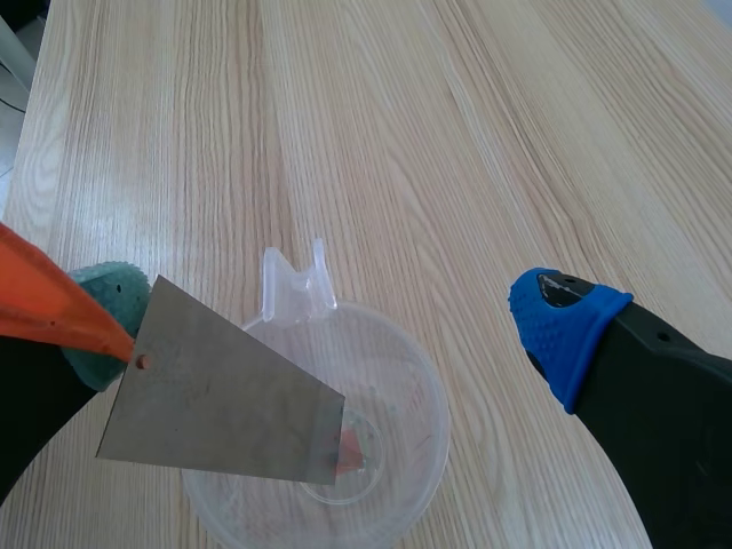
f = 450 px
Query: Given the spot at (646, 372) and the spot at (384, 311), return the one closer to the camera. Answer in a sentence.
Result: Of the spot at (646, 372) and the spot at (384, 311), the shallower in depth is the spot at (646, 372).
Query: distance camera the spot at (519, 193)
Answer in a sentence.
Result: Along the camera's viewing axis, the spot at (519, 193) is 12 inches out.
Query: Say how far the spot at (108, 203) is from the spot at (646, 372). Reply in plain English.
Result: Straight-line distance, the spot at (108, 203) to the spot at (646, 372): 13 inches.
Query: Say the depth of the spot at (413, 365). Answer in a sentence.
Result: From the lens, the spot at (413, 365) is about 10 inches away.
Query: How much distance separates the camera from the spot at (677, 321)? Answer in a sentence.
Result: In this image, the depth of the spot at (677, 321) is roughly 10 inches.
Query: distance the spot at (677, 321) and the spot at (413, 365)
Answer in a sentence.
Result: The straight-line distance between the spot at (677, 321) and the spot at (413, 365) is 6 inches.
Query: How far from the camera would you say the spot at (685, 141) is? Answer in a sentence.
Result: The spot at (685, 141) has a depth from the camera of 13 inches.
